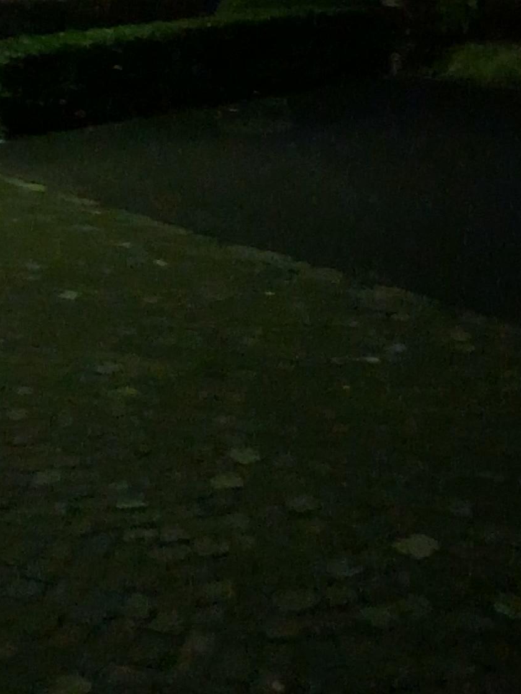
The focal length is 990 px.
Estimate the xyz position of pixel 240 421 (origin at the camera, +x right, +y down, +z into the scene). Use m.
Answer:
(-0.06, 0.23, 3.12)

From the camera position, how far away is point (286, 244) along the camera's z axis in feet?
16.3

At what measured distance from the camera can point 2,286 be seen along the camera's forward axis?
4.51 m

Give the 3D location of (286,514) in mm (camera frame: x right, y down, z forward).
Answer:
(69, 442, 2597)

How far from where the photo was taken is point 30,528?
8.44 feet

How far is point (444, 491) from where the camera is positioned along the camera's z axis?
269 cm

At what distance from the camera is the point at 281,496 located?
2.69 metres

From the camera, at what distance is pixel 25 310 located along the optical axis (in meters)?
4.19

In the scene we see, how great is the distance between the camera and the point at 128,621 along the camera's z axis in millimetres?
2203

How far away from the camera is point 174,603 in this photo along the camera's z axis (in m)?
2.26

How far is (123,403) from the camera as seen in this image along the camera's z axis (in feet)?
10.8

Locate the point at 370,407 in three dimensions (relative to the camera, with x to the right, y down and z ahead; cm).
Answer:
(36, 20, 320)
